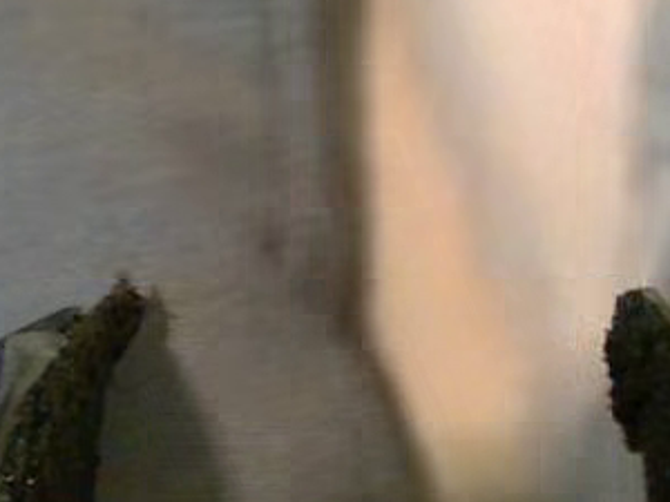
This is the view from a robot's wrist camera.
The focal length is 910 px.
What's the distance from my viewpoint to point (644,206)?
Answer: 134 millimeters
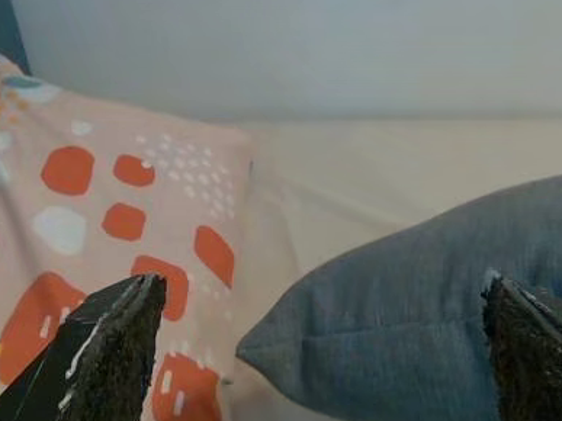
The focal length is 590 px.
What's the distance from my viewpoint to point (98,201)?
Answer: 526 millimeters
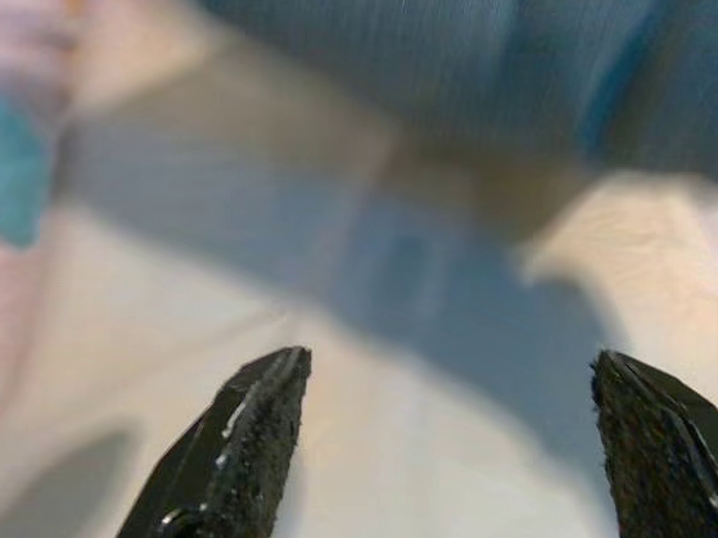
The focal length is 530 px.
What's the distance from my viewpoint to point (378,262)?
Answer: 245 millimeters
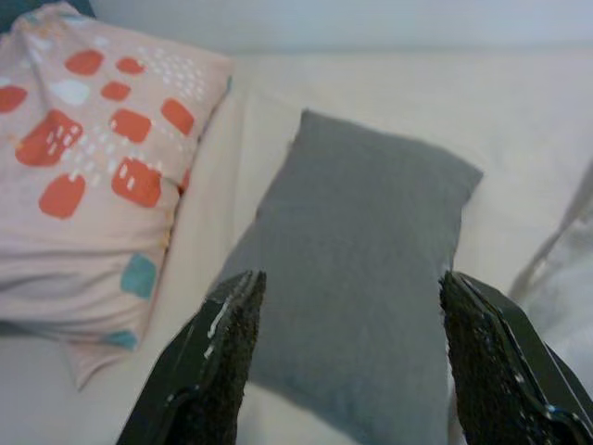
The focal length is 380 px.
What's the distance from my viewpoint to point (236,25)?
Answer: 877 millimeters
